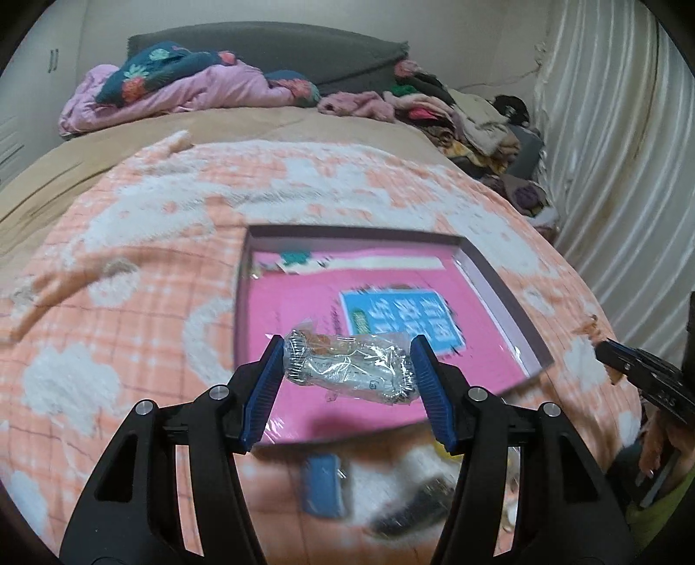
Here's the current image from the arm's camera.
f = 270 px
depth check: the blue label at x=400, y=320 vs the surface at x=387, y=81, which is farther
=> In terms of distance to the camera, between the blue label at x=400, y=320 and the surface at x=387, y=81 the larger belongs to the surface at x=387, y=81.
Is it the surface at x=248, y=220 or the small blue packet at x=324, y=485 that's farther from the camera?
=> From the camera's viewpoint, the farther of the surface at x=248, y=220 and the small blue packet at x=324, y=485 is the surface at x=248, y=220.
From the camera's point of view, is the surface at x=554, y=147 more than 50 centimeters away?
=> Yes
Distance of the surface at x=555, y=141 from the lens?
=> The estimated depth of the surface at x=555, y=141 from the camera is 124.0 centimeters.
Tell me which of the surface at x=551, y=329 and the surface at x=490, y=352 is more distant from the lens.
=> Looking at the surface at x=551, y=329 and the surface at x=490, y=352, the one further back is the surface at x=551, y=329.
